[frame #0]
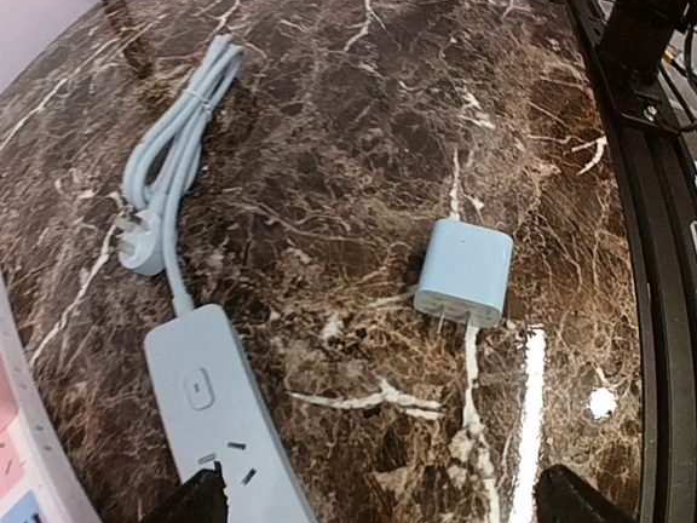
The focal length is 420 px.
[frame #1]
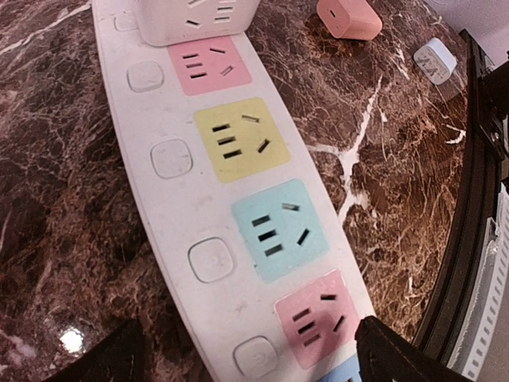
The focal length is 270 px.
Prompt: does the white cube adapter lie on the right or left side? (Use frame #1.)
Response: Left.

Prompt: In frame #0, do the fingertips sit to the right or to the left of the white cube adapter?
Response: Left.

